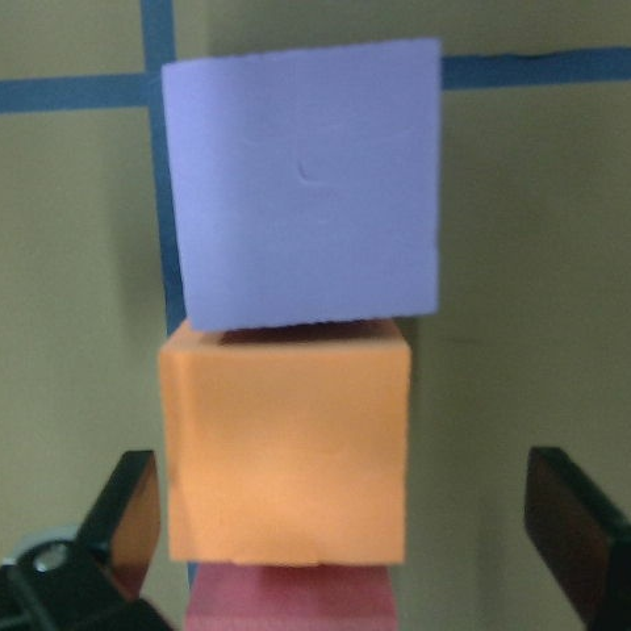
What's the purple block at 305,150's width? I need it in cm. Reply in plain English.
Width-wise, the purple block at 305,150 comes in at 4.7 cm.
